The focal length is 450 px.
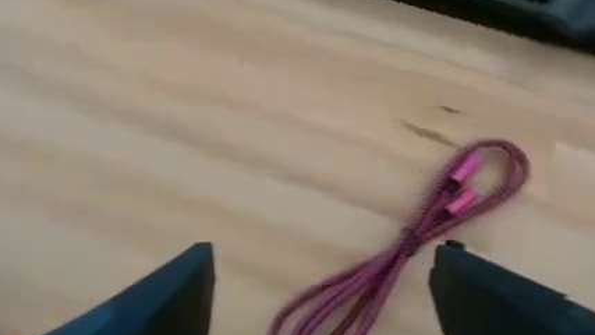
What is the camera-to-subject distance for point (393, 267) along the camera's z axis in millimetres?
198

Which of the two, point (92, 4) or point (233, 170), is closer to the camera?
point (233, 170)

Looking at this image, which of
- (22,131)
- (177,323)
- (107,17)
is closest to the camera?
(177,323)

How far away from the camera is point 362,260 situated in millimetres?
206

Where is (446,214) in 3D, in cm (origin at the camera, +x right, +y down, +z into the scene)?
(6.9, 2.2, 21.1)

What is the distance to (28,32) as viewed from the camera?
259mm

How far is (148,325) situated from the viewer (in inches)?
2.60

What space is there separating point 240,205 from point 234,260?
0.089 feet

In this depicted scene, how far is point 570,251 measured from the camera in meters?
0.208

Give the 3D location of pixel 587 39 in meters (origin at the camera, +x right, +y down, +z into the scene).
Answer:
(0.166, -0.073, 0.263)

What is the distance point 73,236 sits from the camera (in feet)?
0.676

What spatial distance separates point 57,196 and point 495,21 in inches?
10.19

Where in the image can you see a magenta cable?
(402, 258)

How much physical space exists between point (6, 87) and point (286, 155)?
158mm

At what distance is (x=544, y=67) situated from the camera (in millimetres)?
259

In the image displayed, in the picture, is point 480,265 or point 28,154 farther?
point 28,154

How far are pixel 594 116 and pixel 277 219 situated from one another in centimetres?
17.9

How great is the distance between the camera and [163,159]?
0.740ft
